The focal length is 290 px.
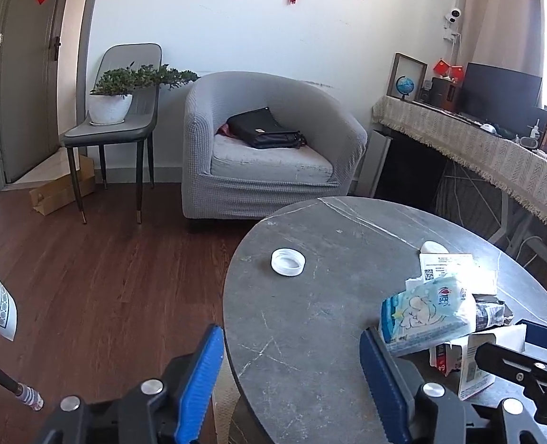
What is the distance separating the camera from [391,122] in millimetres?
1514

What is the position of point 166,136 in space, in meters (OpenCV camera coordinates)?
(-0.595, -0.488, 1.504)

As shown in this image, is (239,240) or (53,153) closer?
(239,240)

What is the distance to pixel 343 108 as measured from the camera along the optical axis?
3.967ft

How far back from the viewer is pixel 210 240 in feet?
3.93

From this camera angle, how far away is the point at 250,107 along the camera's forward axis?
1416 mm

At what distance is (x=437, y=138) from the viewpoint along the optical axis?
1168 mm

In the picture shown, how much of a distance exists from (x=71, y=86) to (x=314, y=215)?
3055 mm

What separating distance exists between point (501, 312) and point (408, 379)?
7.41 inches

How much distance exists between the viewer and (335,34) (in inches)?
54.20

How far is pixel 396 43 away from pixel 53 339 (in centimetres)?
216.3

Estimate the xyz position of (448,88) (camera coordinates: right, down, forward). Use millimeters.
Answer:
(1038, -858, 1414)

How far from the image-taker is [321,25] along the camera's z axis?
1.34 m

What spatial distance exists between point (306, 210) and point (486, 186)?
1462mm

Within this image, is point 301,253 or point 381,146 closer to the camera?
point 301,253

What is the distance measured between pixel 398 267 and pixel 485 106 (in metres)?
1.59

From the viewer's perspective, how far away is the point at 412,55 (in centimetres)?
146.9

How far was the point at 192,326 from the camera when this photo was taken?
80.2 centimetres

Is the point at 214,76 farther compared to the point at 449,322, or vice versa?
the point at 214,76

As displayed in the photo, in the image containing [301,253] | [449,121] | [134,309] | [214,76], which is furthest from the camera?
[214,76]

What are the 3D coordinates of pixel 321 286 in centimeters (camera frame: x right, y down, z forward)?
(4.4, 5.9, 25.7)

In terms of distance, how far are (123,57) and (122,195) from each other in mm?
763

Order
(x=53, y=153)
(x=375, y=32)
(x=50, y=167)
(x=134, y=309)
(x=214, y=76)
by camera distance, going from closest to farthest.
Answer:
(x=134, y=309)
(x=214, y=76)
(x=375, y=32)
(x=50, y=167)
(x=53, y=153)
